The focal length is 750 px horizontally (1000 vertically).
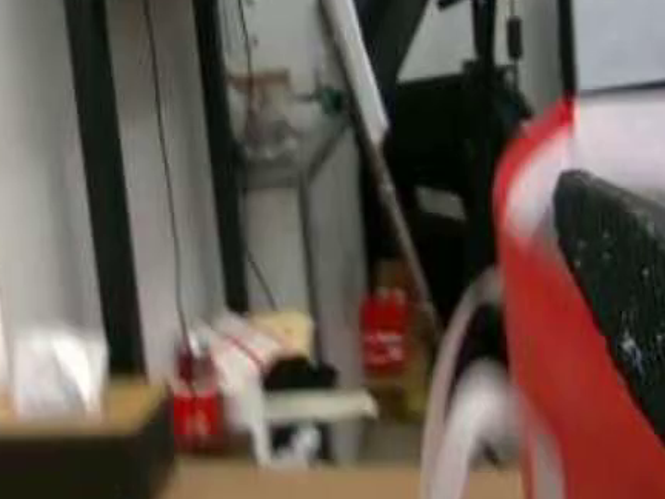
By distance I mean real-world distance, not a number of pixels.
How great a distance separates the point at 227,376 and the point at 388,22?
1.661ft

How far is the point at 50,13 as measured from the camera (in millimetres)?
947

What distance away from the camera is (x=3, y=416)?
2.476 ft

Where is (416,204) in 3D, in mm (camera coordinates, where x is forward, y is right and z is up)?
(2596, 263, 117)

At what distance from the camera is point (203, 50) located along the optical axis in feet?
4.38

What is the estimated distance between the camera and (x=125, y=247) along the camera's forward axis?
0.93 m

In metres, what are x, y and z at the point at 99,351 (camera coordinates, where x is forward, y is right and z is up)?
(0.761, -0.243, -0.082)

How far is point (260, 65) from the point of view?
2.71 metres

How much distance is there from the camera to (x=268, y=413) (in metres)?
1.11

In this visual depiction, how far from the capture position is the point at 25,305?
2.898ft

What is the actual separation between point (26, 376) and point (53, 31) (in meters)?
0.37

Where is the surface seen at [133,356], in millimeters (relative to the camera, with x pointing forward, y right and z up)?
(928, -252, -103)

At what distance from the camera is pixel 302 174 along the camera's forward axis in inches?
71.47

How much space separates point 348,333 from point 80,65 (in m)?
1.31

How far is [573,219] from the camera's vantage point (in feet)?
0.43
